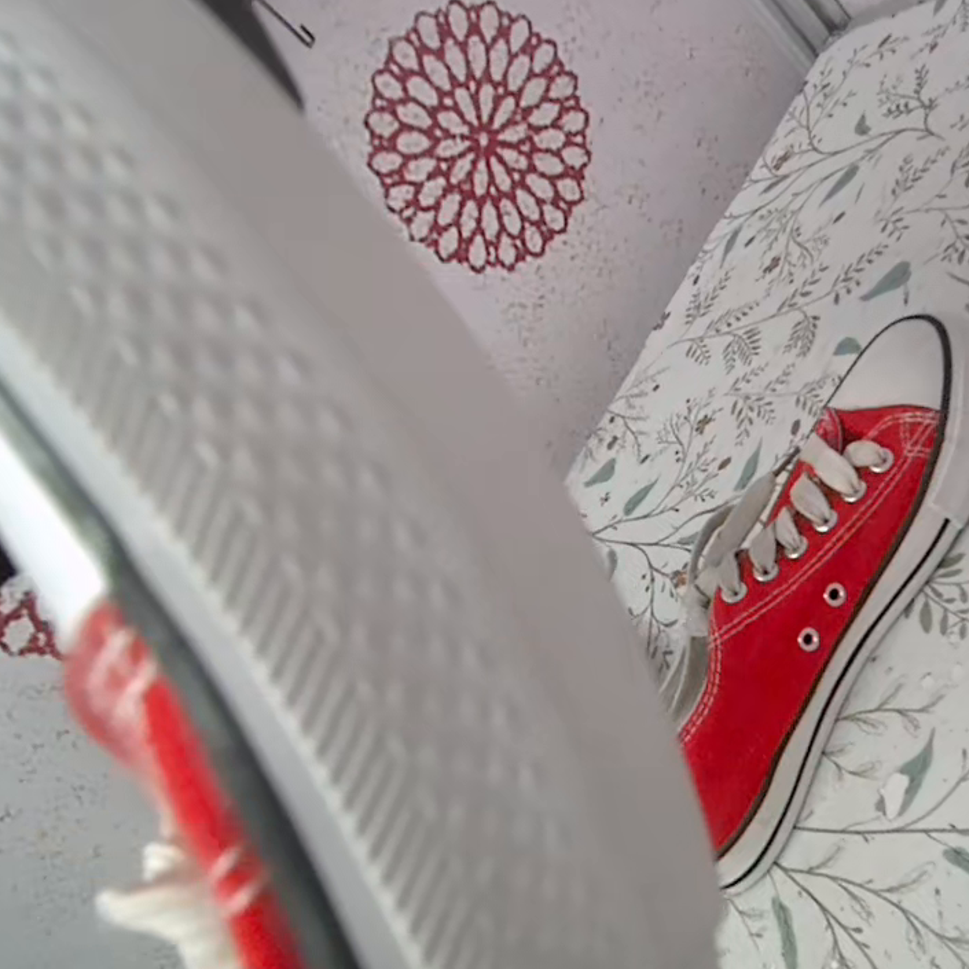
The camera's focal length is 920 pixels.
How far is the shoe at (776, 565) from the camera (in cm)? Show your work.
Real size: about 7.9 cm
Opposite edges: (712, 529), (887, 629)
Apparent size = sqrt((887 - 712)^2 + (629 - 529)^2) = 202 px
Distance = focal length * real size / apparent size = 920 * 7.9 / 202 = 36.0 cm
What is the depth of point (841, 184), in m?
0.580
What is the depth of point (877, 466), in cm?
36.6
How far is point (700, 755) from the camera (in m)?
0.350
